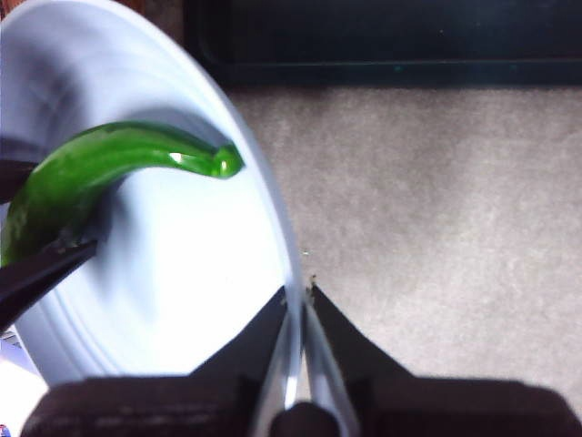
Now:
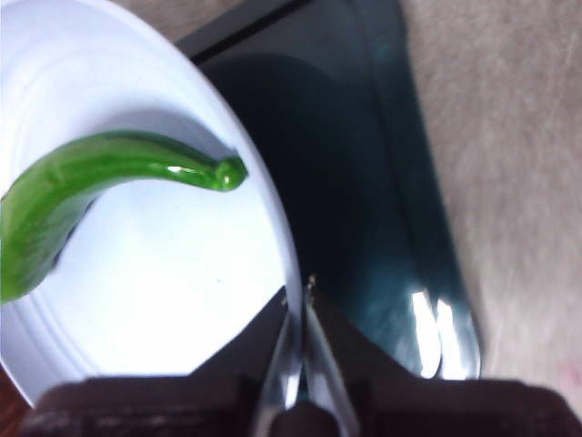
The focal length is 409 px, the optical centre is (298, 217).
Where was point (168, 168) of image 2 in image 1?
moved
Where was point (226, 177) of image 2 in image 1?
moved
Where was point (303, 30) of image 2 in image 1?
out of view
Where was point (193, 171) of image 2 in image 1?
moved
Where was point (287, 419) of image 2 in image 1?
on the gripper
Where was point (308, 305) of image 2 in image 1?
on the gripper
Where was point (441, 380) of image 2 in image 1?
on the gripper
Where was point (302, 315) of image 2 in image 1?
on the gripper
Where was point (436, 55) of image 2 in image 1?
out of view
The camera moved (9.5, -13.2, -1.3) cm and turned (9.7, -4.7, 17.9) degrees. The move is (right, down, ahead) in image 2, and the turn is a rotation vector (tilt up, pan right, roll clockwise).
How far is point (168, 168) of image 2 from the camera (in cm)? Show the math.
In image 1: it moved, so can't triangulate
Depth ≈ 14.7 cm
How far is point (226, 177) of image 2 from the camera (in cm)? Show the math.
In image 1: it moved, so can't triangulate
Depth ≈ 14.0 cm
